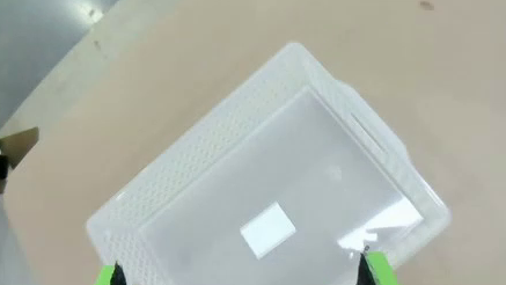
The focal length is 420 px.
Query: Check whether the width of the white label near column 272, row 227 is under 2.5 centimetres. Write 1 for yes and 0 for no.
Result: 0
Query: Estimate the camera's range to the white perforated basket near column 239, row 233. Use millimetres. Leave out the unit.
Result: 435
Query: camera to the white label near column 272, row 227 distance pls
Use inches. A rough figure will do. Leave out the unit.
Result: 17
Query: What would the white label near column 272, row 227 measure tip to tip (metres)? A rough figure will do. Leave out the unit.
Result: 0.05
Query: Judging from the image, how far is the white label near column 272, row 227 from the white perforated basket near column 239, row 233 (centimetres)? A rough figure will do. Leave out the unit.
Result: 4
